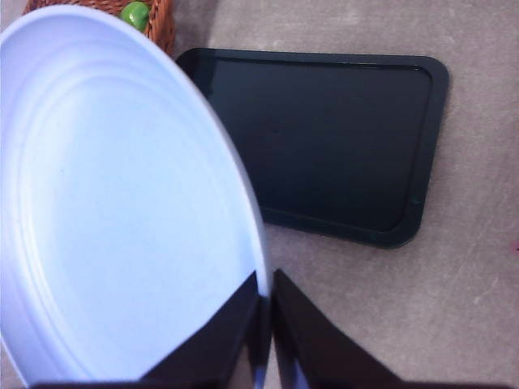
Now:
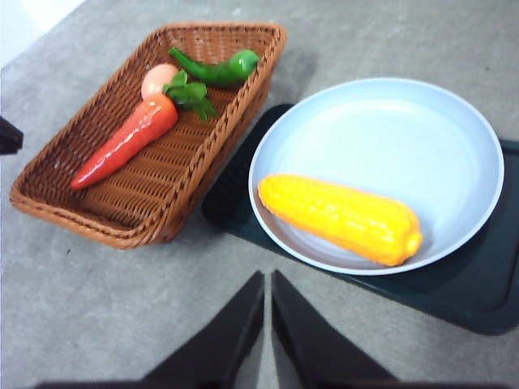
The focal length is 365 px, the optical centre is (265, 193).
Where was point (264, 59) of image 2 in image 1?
[155, 8]
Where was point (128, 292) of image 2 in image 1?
hidden
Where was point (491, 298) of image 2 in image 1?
[392, 217]
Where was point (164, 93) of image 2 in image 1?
hidden
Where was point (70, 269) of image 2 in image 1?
hidden
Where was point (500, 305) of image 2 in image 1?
[400, 222]
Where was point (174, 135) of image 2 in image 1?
hidden
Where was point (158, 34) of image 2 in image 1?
out of view
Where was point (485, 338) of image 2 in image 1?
[389, 251]
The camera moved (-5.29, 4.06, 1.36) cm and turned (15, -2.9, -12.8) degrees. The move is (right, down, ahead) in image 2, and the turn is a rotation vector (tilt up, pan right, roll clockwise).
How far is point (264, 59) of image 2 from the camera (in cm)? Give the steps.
Match in image 1: (155, 8)
Lens distortion: small
Corrected for the turn = (155, 8) rotated by (-15, 2.9, 12.8) degrees = (213, 102)
Shift in x = 213 - 264 = -51 px
Pixels from centre = 213 - 265 = -52 px
Depth = (focal length × move right - pixels from centre × move ahead) / shift = (365 × (-5.29) - (-52) × 1.36) / (-51) = (-1930.85 - (-70.72)) / (-51) = -1860.13 / (-51) = 36.5 cm
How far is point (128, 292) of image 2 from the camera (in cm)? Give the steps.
Match in image 1: hidden, so can't triangulate
Depth ≈ 32.2 cm
